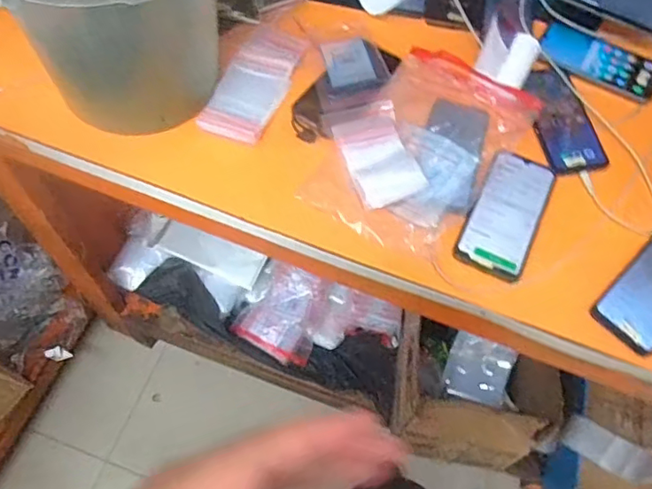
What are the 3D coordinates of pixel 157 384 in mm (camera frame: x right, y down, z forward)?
(-396, 327, 1332)

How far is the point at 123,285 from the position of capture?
1.265m

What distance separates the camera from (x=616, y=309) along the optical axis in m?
0.621

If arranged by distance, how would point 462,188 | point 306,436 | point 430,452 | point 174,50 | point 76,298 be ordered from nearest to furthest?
point 306,436, point 174,50, point 462,188, point 430,452, point 76,298

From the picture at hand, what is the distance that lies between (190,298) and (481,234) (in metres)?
0.809

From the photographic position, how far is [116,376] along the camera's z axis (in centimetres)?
132.3

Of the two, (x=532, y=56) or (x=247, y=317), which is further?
(x=247, y=317)

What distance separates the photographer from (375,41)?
0.775 metres

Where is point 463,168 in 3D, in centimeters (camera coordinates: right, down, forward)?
(16.9, -9.3, 69.8)

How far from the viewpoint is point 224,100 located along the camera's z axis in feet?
2.370

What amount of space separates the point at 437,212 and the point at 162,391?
91.9 cm

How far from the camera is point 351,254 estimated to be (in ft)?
2.115

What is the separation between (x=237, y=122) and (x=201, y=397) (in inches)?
31.56

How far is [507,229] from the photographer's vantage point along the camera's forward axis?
2.157 ft

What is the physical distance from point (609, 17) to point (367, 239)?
0.480m

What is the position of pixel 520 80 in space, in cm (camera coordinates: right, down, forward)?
(24.3, -20.5, 71.1)

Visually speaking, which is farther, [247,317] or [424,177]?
[247,317]

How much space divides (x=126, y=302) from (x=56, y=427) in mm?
310

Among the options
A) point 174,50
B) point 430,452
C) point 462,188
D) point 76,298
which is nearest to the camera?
point 174,50

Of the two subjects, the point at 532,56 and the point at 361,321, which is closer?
the point at 532,56

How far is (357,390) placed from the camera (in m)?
1.244

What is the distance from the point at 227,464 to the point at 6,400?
116.5 centimetres

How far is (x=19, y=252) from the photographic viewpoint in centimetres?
118.4
